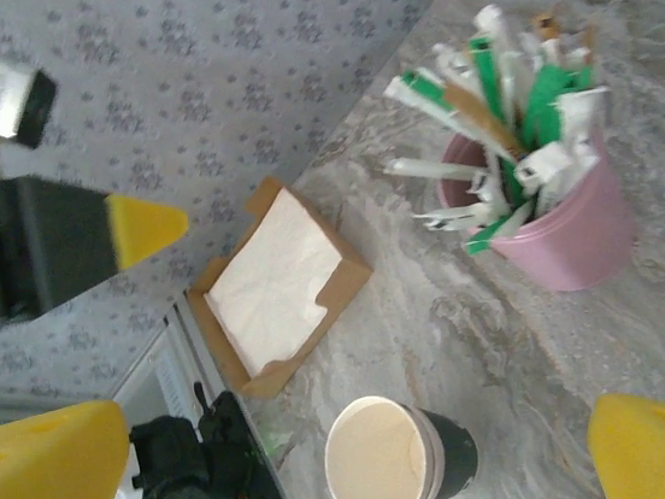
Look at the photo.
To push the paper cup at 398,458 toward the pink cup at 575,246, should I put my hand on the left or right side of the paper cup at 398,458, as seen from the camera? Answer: left
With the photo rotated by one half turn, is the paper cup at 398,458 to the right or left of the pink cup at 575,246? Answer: right
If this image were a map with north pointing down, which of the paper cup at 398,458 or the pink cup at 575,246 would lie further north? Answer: the paper cup
